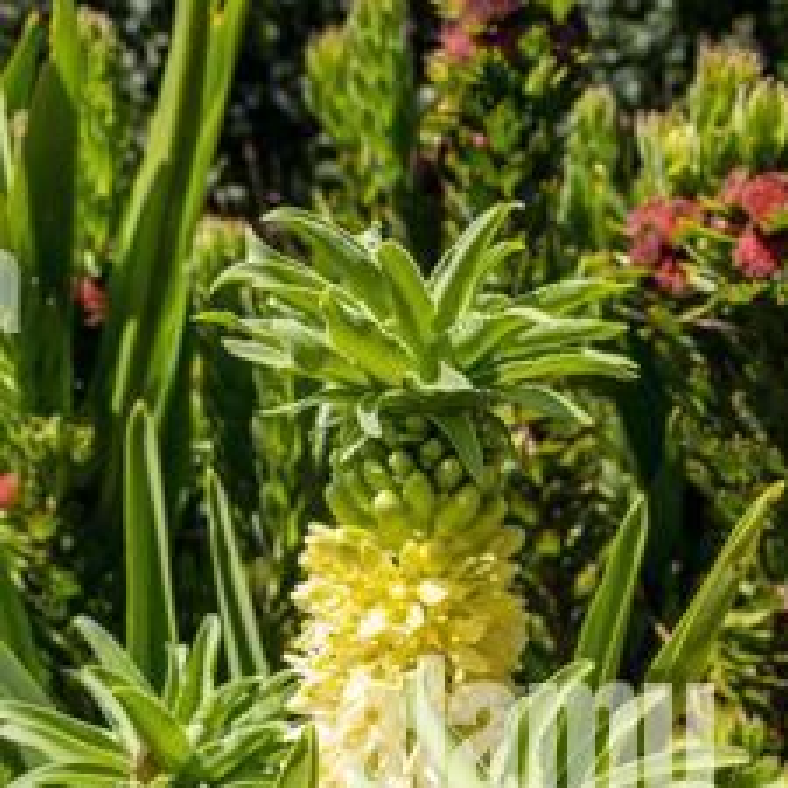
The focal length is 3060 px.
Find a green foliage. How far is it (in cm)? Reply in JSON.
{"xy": [415, 344], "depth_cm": 116.2}
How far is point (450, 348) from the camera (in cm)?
116.0
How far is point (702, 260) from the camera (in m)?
1.648
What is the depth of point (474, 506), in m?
1.168
